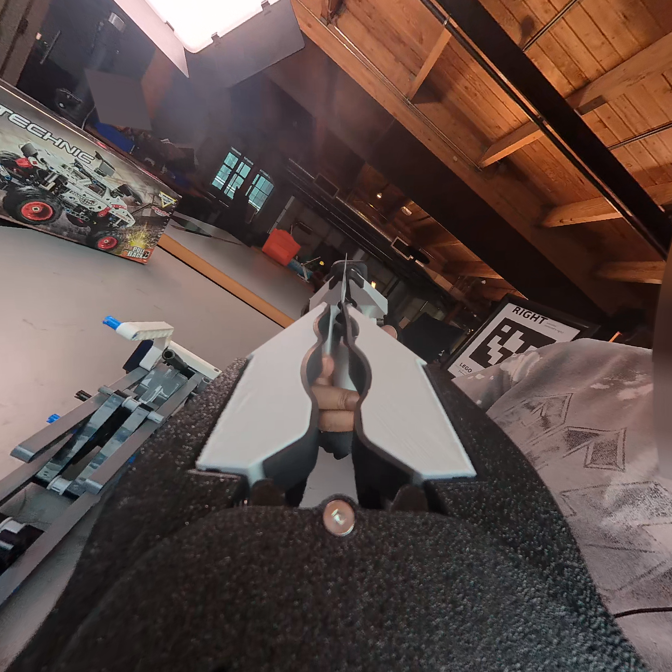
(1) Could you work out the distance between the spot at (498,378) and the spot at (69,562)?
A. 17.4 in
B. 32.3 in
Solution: A. 17.4 in
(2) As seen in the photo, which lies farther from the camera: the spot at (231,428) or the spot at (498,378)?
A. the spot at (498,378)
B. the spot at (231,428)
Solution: A. the spot at (498,378)
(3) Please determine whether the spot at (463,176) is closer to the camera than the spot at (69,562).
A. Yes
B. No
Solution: B. No
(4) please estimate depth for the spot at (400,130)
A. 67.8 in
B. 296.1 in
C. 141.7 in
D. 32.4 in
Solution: C. 141.7 in
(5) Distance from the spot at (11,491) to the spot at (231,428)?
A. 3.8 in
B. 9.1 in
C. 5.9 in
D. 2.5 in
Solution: C. 5.9 in
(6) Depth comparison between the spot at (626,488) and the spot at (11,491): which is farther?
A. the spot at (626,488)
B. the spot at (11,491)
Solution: A. the spot at (626,488)
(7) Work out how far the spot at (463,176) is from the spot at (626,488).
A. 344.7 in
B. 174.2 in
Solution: B. 174.2 in
